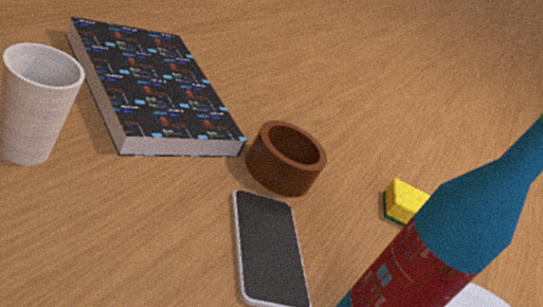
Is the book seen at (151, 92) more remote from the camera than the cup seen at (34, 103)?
Yes.

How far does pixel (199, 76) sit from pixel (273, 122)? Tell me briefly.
~12.8 centimetres

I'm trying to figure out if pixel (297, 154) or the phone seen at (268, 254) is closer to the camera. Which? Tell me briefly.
Should be the phone seen at (268, 254).

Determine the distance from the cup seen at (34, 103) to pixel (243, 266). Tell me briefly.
approx 24.7 centimetres

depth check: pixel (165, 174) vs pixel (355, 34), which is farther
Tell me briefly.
Pixel (355, 34), by depth.

